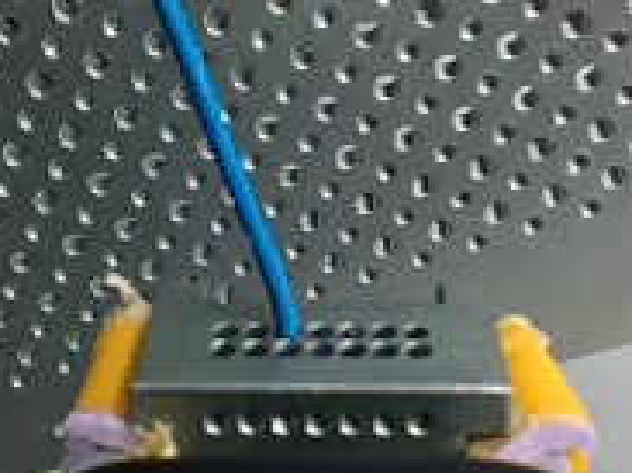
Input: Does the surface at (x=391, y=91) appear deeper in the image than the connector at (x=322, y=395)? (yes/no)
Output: Yes
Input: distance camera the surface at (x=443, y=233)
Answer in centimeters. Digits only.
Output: 36.4
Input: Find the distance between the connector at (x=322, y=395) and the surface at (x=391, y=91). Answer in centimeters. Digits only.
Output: 22.6
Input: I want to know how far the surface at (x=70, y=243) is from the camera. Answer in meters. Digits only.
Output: 0.363
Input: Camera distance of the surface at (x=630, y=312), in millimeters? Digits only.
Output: 386
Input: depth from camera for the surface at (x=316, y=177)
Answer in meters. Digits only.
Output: 0.346
